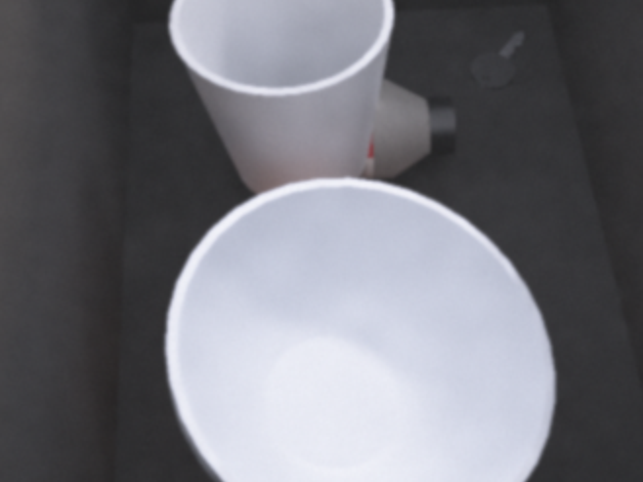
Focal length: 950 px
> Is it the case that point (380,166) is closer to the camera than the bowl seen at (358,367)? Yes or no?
No.
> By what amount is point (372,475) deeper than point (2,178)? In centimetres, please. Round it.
5
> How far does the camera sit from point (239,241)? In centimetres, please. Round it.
35
